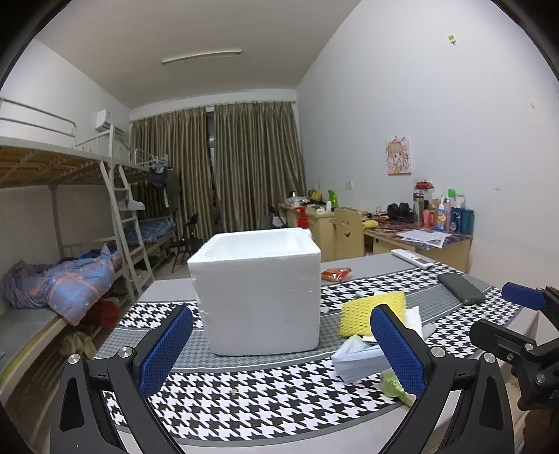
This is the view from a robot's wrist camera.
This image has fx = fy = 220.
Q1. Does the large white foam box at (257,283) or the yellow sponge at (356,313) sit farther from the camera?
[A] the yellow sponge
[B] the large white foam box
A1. A

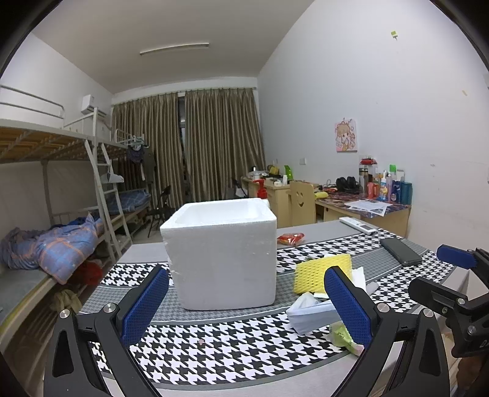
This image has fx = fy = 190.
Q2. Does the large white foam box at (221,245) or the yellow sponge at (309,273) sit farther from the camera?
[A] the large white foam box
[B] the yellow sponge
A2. B

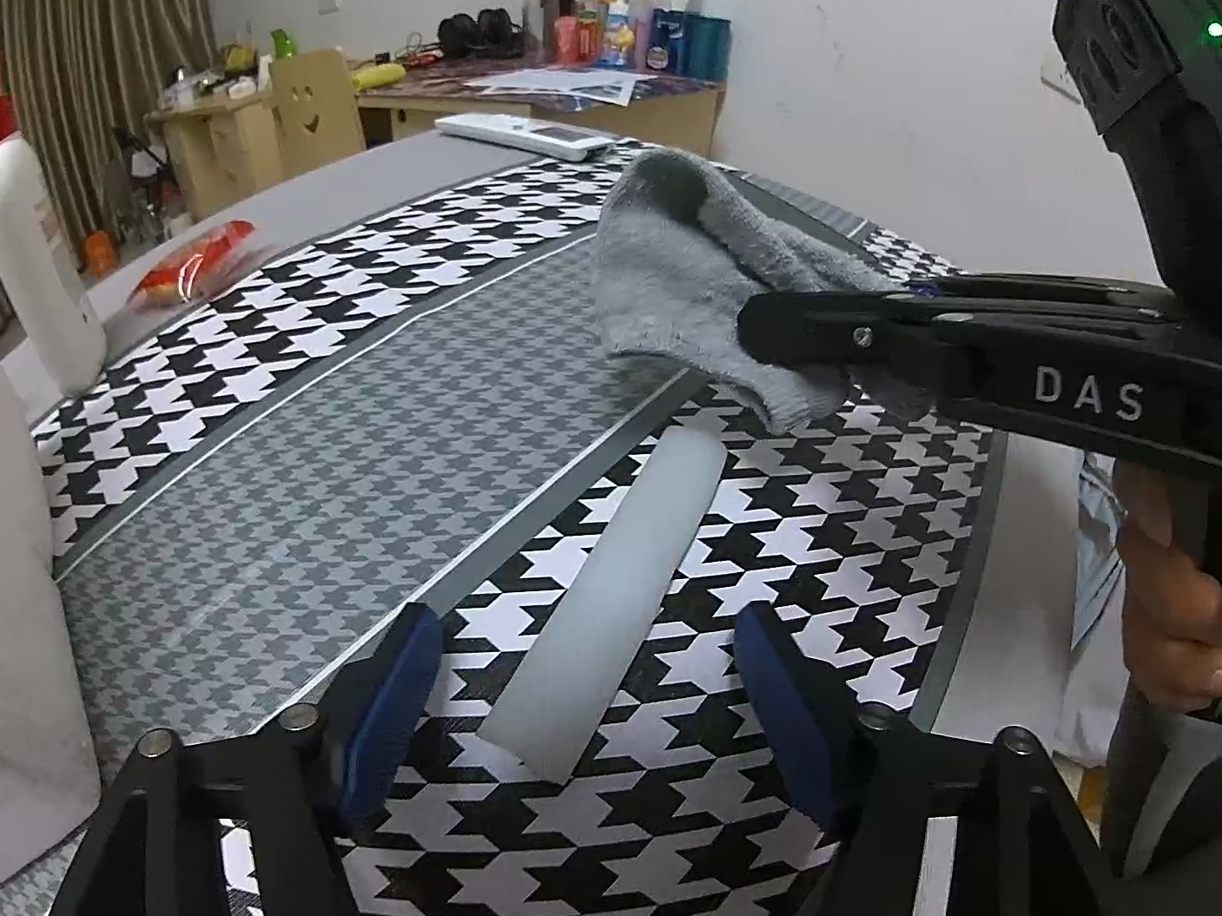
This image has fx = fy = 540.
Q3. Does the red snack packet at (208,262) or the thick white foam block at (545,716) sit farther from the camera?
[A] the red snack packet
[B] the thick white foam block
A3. A

